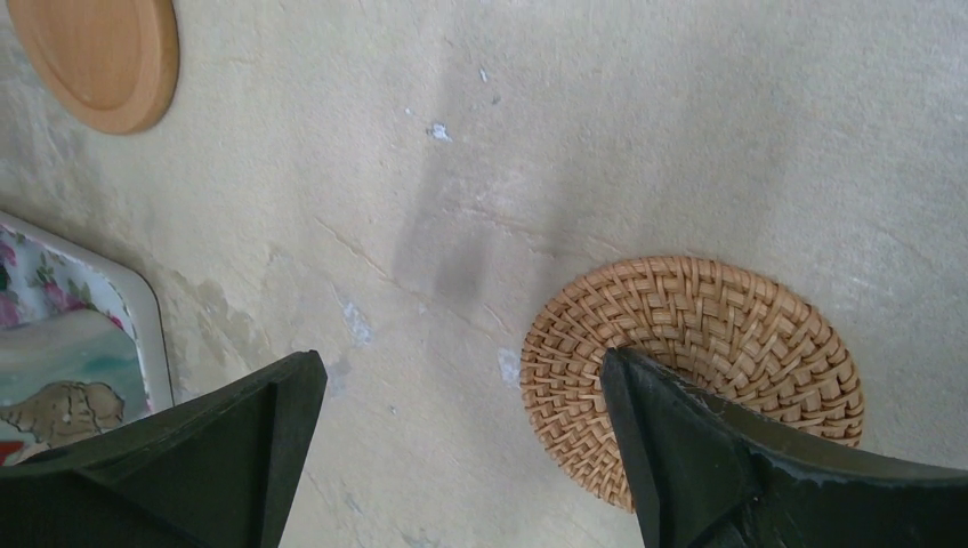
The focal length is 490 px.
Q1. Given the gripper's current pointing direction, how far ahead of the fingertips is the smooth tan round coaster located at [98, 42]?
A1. 0.116 metres

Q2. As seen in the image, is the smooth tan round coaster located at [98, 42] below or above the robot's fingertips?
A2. above

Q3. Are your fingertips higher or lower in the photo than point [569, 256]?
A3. lower

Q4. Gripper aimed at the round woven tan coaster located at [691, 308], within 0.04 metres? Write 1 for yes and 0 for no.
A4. 0

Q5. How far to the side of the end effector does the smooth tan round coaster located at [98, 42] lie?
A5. left by 0.147 metres

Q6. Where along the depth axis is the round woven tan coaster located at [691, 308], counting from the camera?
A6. 0.139 metres

